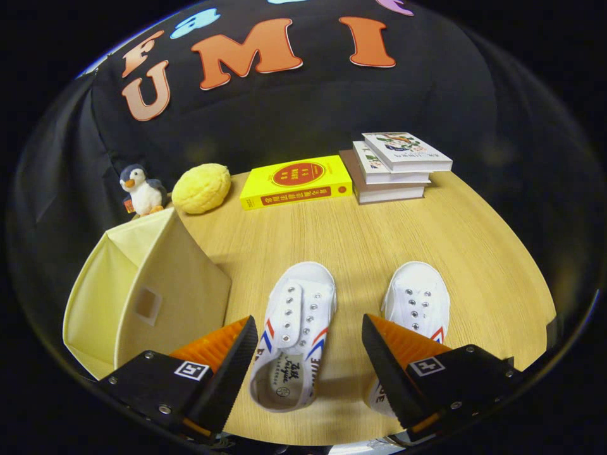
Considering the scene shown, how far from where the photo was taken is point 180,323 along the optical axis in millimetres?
165

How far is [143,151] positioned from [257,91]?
2.003ft

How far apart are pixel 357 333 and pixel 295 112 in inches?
28.11

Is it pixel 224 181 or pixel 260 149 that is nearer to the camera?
pixel 224 181

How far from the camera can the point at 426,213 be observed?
1.191ft

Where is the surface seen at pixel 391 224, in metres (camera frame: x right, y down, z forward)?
(0.161, -0.009, 0.359)

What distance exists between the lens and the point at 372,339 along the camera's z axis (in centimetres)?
10.6

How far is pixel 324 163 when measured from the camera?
547 mm

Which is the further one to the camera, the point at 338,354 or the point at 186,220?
the point at 186,220

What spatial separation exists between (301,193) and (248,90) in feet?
1.621

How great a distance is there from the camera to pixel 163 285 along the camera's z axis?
158 millimetres

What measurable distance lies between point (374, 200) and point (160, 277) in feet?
1.320

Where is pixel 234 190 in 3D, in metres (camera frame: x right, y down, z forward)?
(-0.205, -0.128, 0.588)

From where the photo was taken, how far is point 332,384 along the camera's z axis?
157 millimetres

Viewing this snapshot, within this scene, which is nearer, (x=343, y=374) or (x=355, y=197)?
(x=343, y=374)

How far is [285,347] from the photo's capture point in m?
0.168

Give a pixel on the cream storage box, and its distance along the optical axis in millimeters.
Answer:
(148, 303), 131 millimeters

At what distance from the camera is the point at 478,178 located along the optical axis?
69.2 cm
